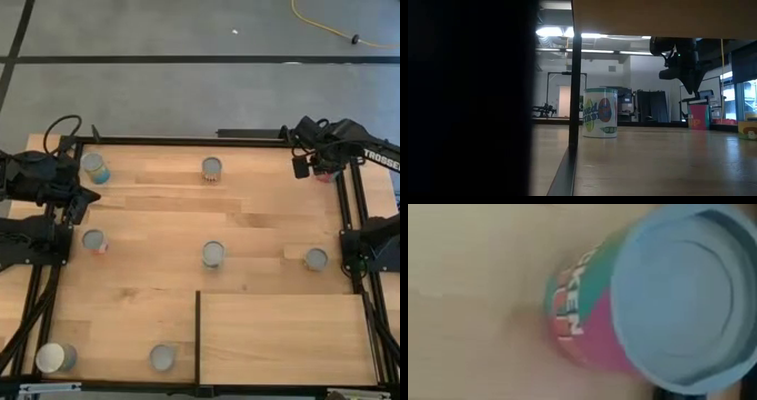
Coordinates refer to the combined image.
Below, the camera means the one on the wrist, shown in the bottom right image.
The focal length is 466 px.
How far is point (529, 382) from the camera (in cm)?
23.0
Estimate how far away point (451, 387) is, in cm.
21.8
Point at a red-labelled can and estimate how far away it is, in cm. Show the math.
Position in the image: (673, 296)
Endpoints: (624, 230), (718, 389)
Size in the image = √((718 − 624)² + (389 − 230)²) = 185 px
Actual size ≈ 6.4 cm
Depth = focal length × actual size ÷ size in the image = 466 × 6.4 ÷ 185 = 16.1 cm
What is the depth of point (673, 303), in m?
0.164
